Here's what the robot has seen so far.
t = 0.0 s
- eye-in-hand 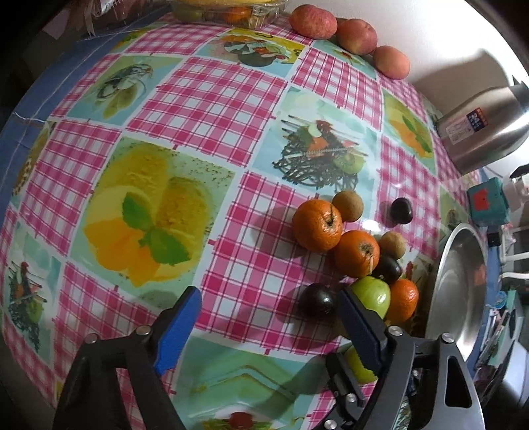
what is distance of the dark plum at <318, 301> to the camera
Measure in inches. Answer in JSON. {"answer_in": 5.2}
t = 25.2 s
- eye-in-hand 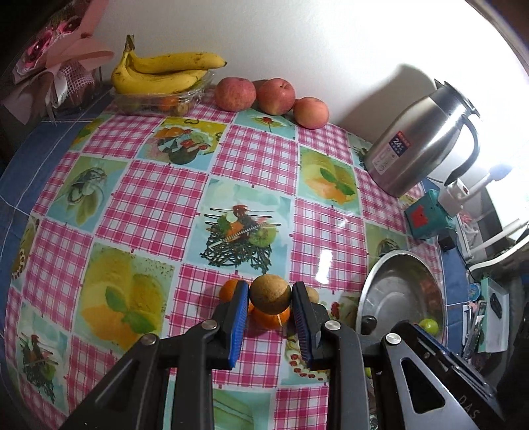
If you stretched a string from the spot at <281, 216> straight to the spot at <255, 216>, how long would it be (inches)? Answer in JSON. {"answer_in": 1.4}
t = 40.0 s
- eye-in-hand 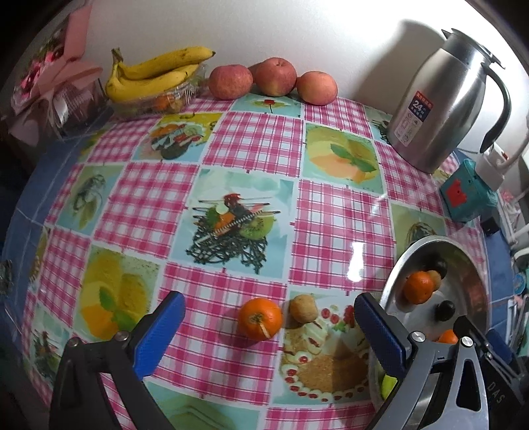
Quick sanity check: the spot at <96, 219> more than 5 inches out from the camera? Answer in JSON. {"answer": true}
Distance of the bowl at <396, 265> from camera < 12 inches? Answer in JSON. {"answer": true}
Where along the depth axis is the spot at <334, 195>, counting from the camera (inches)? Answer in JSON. {"answer_in": 9.1}
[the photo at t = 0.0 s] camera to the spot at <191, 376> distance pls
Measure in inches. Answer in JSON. {"answer_in": 4.6}
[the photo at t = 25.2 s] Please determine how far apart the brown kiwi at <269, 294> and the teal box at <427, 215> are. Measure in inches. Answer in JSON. {"answer_in": 14.3}
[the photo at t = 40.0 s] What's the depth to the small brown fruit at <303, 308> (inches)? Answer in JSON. {"answer_in": 6.3}
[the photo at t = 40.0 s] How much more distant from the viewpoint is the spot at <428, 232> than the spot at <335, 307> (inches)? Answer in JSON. {"answer_in": 1.5}
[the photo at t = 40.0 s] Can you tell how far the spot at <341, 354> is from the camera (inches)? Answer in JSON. {"answer_in": 6.3}
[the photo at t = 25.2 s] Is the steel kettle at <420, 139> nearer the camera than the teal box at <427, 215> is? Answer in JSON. {"answer": true}
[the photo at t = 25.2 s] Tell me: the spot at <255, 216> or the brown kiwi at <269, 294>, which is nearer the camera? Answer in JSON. {"answer": "brown kiwi at <269, 294>"}
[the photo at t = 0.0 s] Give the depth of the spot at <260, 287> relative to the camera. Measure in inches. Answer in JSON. {"answer_in": 5.6}
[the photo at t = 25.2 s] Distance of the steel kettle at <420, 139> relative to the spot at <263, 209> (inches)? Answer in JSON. {"answer_in": 12.0}
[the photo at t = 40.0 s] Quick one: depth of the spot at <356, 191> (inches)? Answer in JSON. {"answer_in": 9.2}
